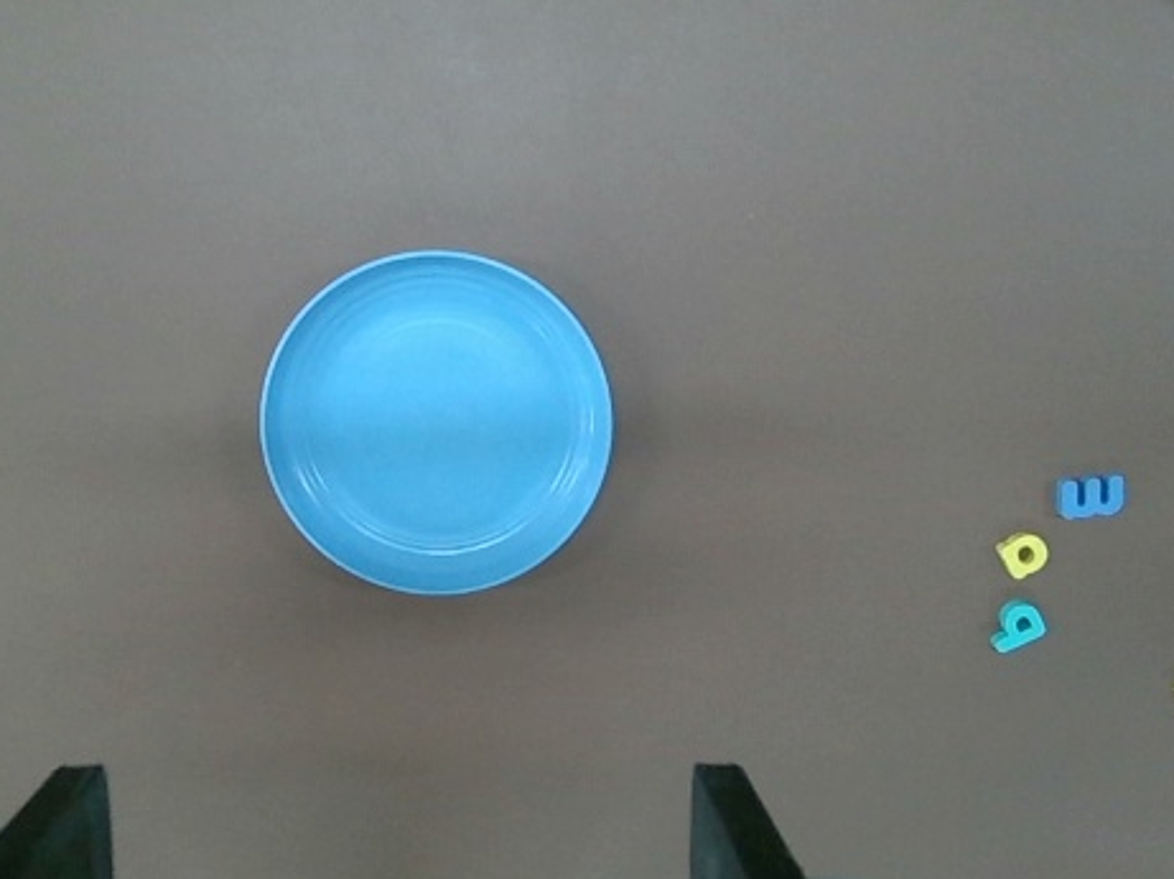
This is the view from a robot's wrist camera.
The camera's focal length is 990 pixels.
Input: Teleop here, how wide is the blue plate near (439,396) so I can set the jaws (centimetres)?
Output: Just about 19.6 centimetres.
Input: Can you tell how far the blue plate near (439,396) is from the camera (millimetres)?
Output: The camera is 570 millimetres from the blue plate near (439,396).
